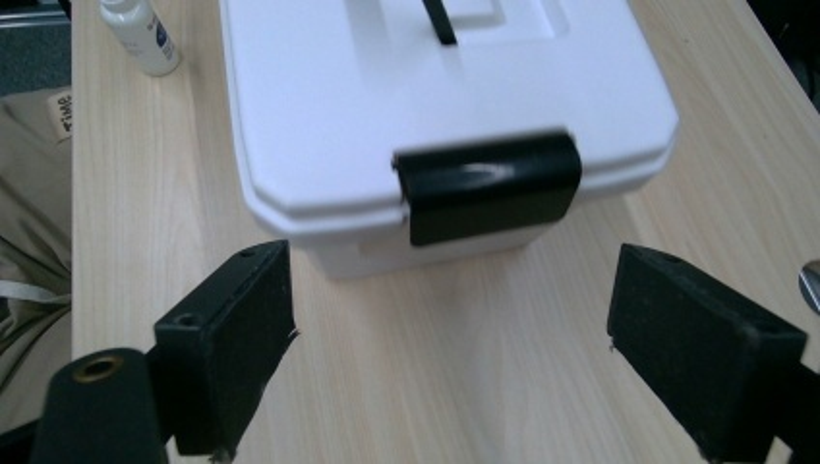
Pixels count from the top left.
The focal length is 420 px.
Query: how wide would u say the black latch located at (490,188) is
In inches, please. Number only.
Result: 1.4
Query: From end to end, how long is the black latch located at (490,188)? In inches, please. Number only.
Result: 2.6
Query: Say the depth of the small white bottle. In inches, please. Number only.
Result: 11.4
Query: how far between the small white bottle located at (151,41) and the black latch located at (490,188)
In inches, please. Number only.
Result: 10.9
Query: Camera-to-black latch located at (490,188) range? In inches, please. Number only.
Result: 6.1
